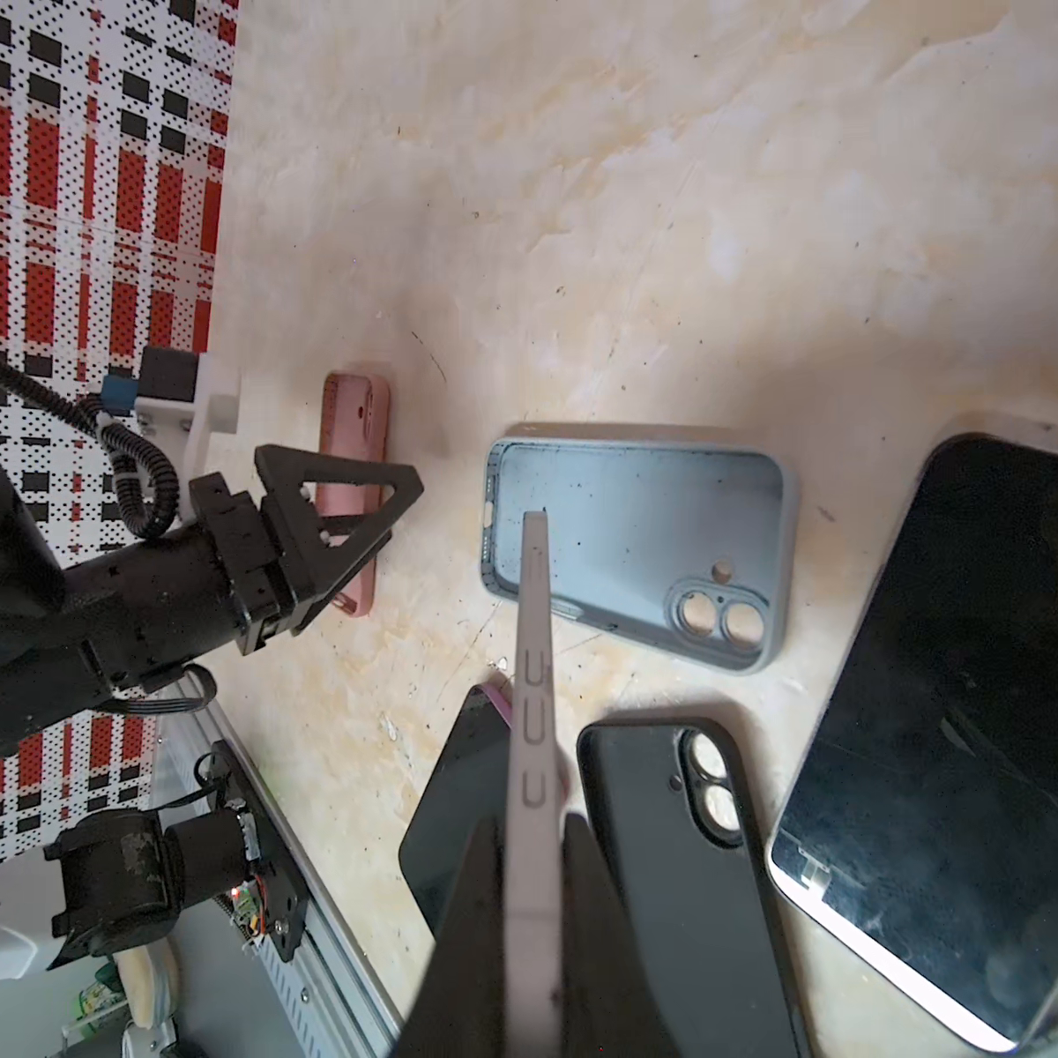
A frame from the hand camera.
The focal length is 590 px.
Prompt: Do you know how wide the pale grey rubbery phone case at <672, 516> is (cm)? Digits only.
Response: 7.6

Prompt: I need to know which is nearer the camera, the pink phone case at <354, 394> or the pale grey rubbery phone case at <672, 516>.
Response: pale grey rubbery phone case

